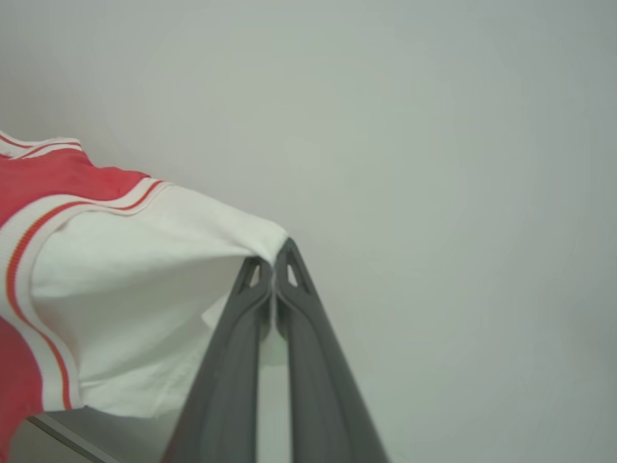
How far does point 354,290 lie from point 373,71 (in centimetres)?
23.1

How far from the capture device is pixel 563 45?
0.889 feet

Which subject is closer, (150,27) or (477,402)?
(150,27)

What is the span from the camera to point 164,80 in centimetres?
29.9

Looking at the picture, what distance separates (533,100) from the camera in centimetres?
29.6

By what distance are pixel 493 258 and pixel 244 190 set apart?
0.891ft

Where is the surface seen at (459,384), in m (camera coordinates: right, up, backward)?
(0.175, -0.179, -0.386)

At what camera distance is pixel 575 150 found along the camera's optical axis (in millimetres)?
295

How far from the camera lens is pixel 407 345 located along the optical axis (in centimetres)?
38.5

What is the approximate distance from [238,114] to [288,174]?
7.9cm

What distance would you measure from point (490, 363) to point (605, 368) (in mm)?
115

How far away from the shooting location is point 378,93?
30.2cm

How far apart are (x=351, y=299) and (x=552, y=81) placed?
280 mm

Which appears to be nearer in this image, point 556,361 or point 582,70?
point 582,70

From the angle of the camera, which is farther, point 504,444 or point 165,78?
point 504,444

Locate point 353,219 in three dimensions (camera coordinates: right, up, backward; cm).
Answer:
(4.7, 1.3, -34.3)

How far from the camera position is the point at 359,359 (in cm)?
40.1

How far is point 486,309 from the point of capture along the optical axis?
359 mm

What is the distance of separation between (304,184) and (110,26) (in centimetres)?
25.2

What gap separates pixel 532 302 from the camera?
0.346 metres

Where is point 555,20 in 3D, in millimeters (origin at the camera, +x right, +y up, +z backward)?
(199, 170, -263)
